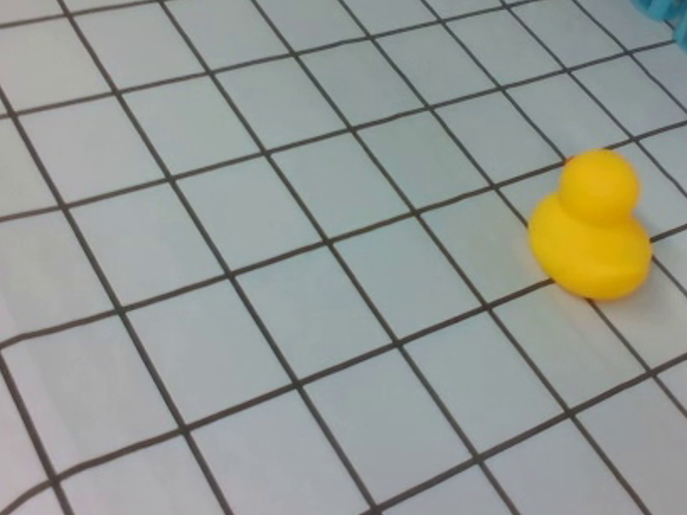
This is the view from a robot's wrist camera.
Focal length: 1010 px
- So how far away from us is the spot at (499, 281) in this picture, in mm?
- 384 mm.
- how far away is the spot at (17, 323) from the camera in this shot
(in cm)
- 33.0 cm.
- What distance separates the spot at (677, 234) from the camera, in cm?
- 42.0 cm.
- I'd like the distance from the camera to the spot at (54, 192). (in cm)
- 36.6 cm.
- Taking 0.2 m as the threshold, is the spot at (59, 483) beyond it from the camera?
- Yes.
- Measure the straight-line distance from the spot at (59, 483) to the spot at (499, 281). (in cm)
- 17.3 cm.
